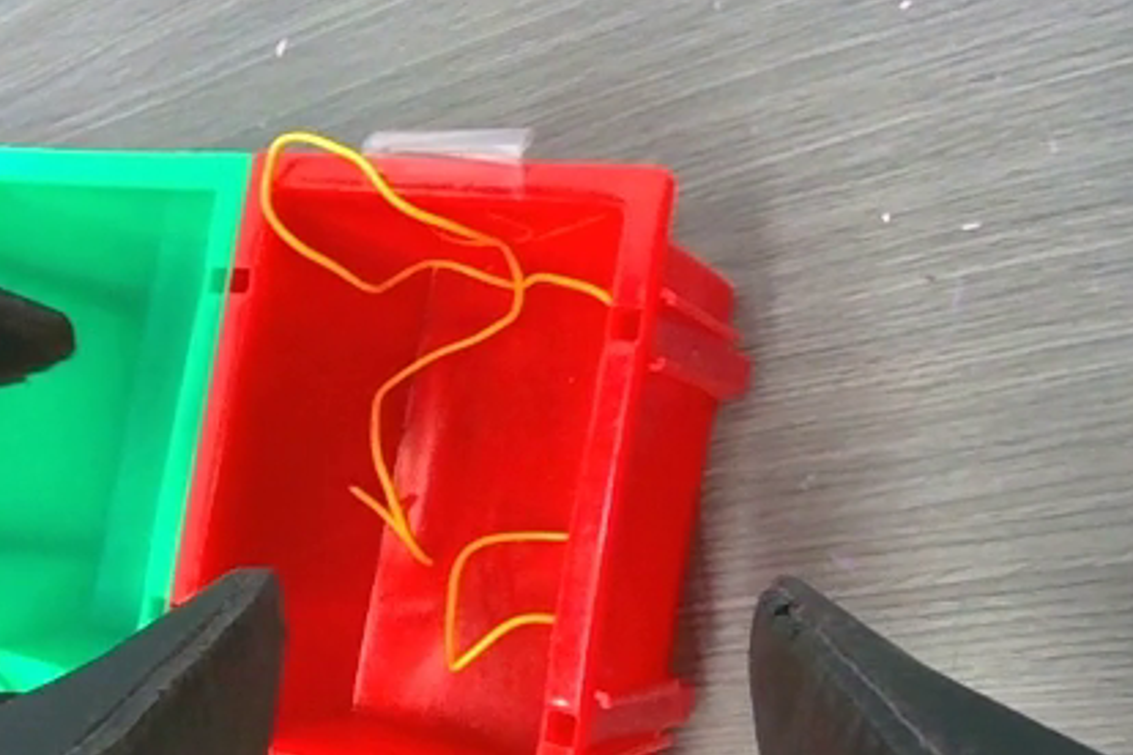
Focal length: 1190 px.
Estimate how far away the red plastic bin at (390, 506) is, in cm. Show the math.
True size ≈ 12.7 cm
Edge pixels: (197, 473), (685, 557)
Apparent size = sqrt((685 - 197)^2 + (557 - 473)^2) = 495 px
Depth = focal length * true size / apparent size = 1190 * 12.7 / 495 = 30.5 cm
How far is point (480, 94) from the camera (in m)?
0.375
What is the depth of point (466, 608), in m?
0.354
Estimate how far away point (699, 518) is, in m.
0.326
